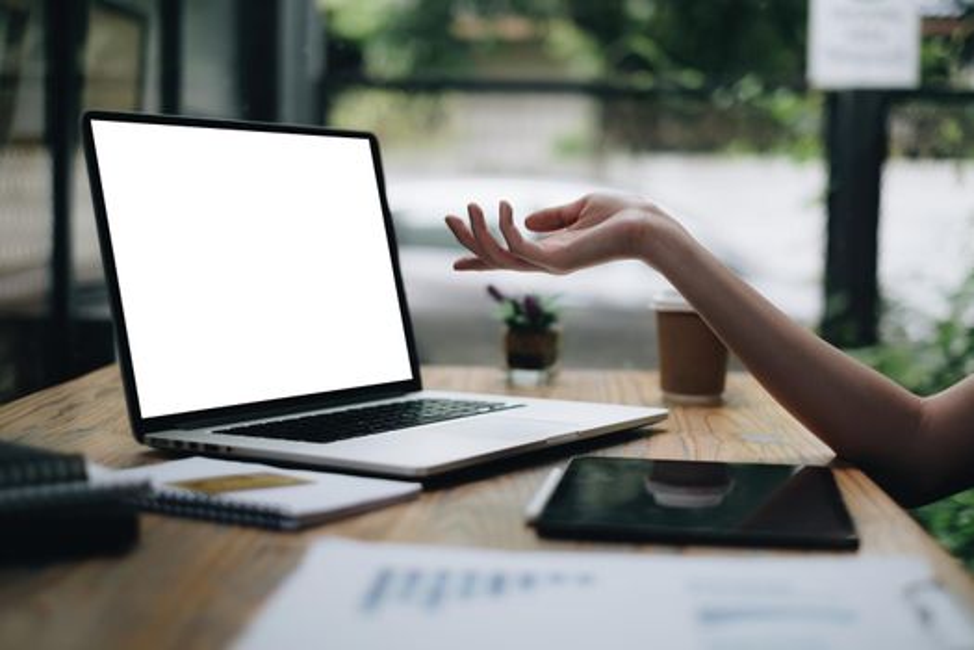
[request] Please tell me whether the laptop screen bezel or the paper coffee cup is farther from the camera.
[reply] The paper coffee cup.
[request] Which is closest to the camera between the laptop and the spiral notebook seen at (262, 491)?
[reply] The spiral notebook.
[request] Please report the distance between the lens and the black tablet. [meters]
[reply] 1.19 m.
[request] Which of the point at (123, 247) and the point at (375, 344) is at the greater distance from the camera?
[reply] The point at (375, 344).
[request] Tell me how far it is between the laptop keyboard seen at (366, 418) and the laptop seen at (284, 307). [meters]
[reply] 0.14 m.
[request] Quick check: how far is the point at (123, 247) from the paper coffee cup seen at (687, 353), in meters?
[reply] 0.59 m.
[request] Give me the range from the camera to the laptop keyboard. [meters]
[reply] 1.45 m.
